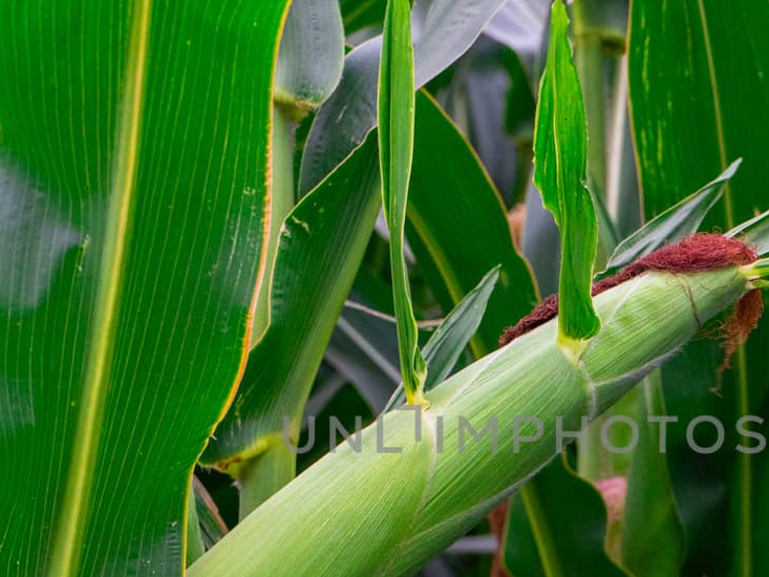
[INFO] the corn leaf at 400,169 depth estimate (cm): 58.7
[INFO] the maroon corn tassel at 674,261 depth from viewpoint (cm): 63.8
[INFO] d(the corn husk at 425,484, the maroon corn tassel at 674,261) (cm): 12.5
